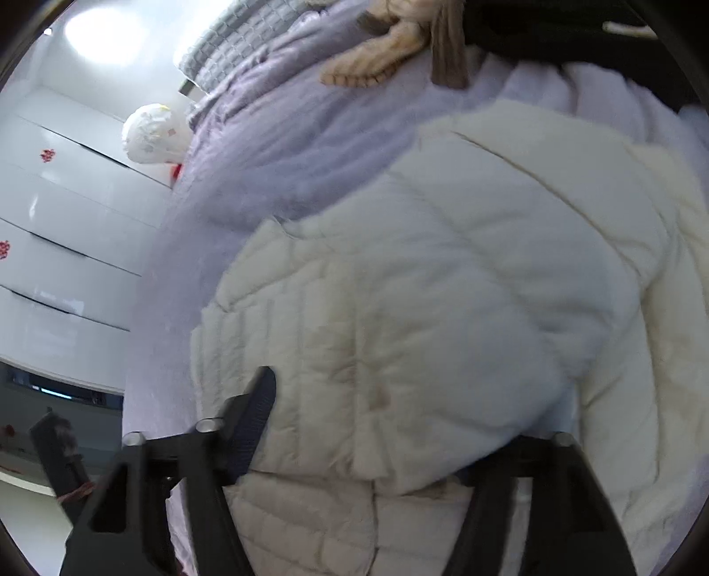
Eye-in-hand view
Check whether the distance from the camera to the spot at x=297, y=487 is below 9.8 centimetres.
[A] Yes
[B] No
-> [B] No
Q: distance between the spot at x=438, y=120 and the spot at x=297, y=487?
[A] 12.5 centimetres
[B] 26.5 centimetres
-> [B] 26.5 centimetres
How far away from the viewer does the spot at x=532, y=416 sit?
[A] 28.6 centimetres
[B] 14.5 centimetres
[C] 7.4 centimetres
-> [C] 7.4 centimetres
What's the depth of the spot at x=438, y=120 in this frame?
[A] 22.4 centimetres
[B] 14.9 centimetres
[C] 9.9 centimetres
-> [B] 14.9 centimetres
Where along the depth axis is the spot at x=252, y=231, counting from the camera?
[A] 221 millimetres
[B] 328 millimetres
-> [B] 328 millimetres
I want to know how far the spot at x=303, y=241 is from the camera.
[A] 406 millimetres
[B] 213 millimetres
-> [B] 213 millimetres
